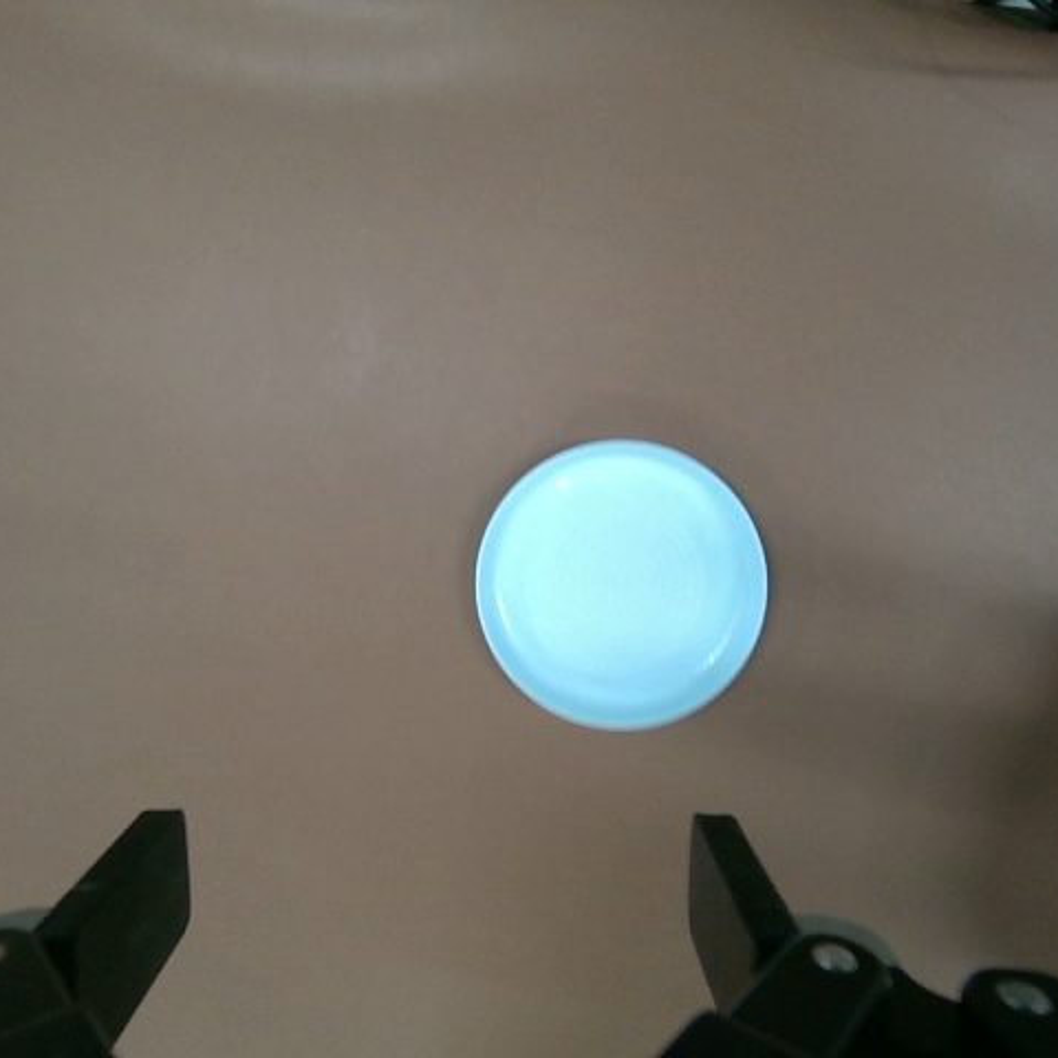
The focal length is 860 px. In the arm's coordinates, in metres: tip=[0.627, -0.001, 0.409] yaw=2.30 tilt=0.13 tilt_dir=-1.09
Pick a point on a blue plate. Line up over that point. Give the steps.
Blue plate: at (620, 571)
Spot straight below the gripper: (554, 596)
Error right in the image ≈ 0.044 m
Error up in the image ≈ 0.016 m
Image right, in the arm's axes = (cos(yaw), sin(yaw)) = (cos(2.30), sin(2.30)) = (-0.666, 0.746)
Image up, in the arm's axes = (-sin(yaw), cos(yaw)) = (-0.746, -0.666)
Move = error right × image right + error up × image up = 0.044 × (-0.666, 0.746) + 0.016 × (-0.746, -0.666) = (-0.041, 0.022) m
Goal = tip + move = (0.627, -0.001) + (-0.041, 0.022) = (0.586, 0.021) m
Distance to move = √((-0.041)² + 0.022²) = 0.047 m
Lined up already (within 0.02 m)? 0.047 ≥ 0.02, so no
